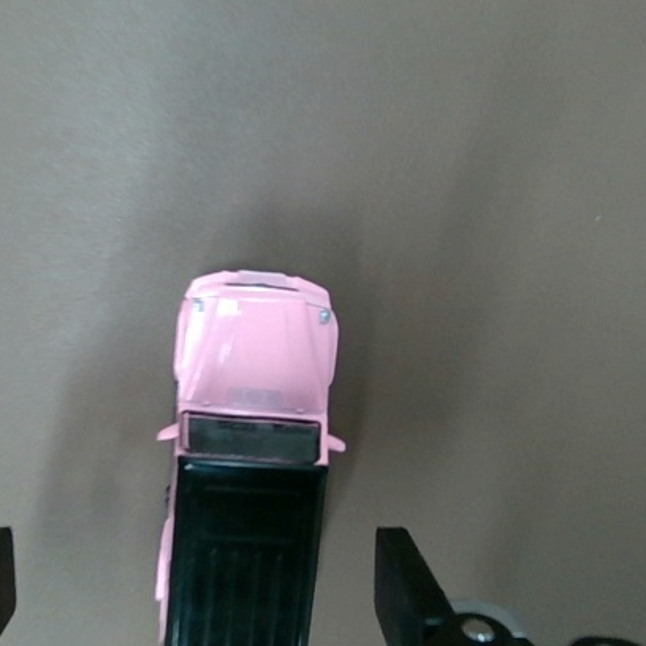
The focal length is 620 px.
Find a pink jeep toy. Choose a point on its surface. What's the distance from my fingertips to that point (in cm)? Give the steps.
Where the fingertips would meet: at (196, 539), depth ≈ 16.4 cm
Pink jeep toy: at (255, 331), depth ≈ 18.1 cm
Ahead = object depth − fingertip depth = 18.1 − 16.4 = 1.7 cm
Right of the fingertips ≈ 1.7 cm
Down from the fingertips ≈ -5.5 cm
Total distance = √(ahead² + right² + down²) = √(1.7² + 1.7² + (-5.5)²) = 6.0 cm
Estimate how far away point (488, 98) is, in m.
0.210
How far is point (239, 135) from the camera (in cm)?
20.8
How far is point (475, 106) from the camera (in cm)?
21.0
